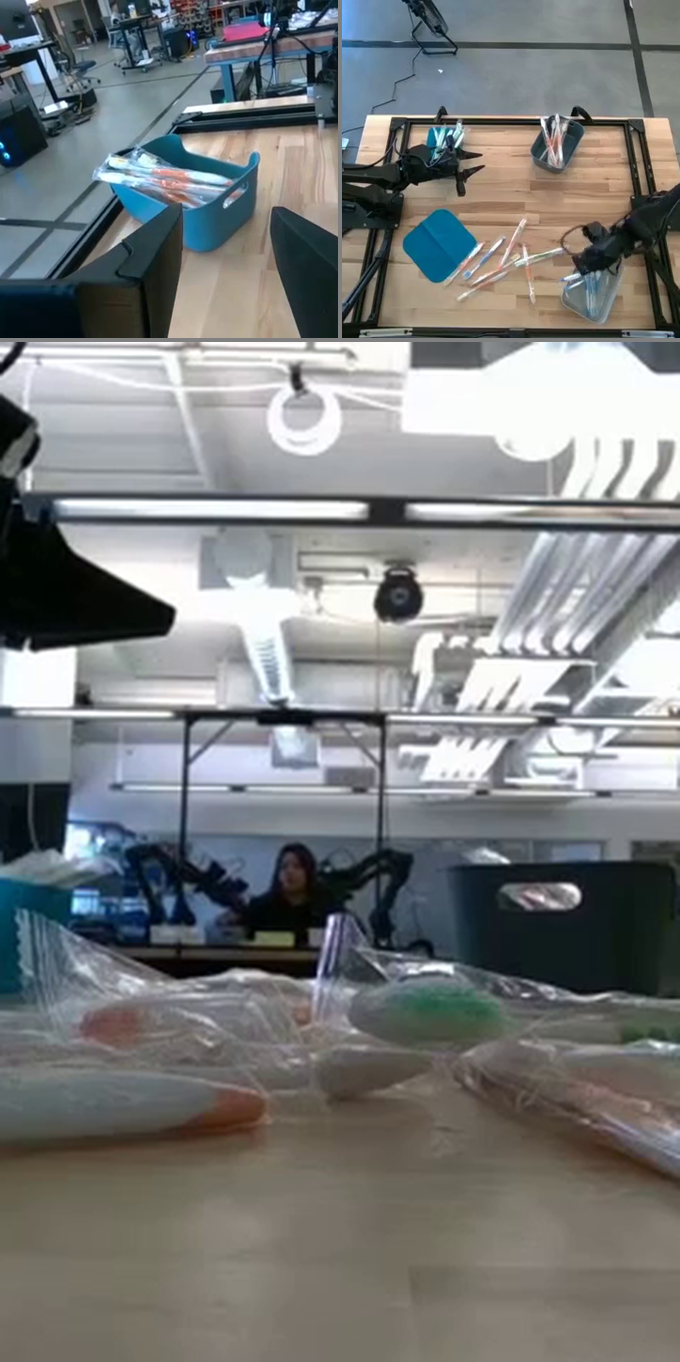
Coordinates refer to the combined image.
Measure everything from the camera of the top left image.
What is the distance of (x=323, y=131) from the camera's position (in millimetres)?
553

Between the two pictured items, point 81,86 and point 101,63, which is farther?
point 101,63

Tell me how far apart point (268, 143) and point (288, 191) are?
16.4cm

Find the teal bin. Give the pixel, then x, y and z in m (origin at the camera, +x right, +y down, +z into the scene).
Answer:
[207, 226], at (0.043, 0.065, 0.338)

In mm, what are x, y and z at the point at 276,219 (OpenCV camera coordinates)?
(34, 16, 94)

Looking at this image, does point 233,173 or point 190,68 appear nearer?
point 233,173

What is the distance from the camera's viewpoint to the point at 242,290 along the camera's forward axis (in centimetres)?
30.6

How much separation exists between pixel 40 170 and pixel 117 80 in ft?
10.467

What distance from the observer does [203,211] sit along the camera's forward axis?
1.060 feet

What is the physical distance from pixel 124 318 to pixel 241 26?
6.935 feet

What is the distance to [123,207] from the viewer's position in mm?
499

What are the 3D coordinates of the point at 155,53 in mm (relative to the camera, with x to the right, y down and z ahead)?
(-260, -2313, 6185)

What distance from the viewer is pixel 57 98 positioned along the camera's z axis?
438.2cm

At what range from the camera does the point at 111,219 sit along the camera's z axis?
0.471 m

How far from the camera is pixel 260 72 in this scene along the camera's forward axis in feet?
8.349

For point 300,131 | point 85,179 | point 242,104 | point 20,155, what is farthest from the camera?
point 20,155

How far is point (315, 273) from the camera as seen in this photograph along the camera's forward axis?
0.069 metres

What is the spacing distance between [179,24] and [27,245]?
16.717 feet
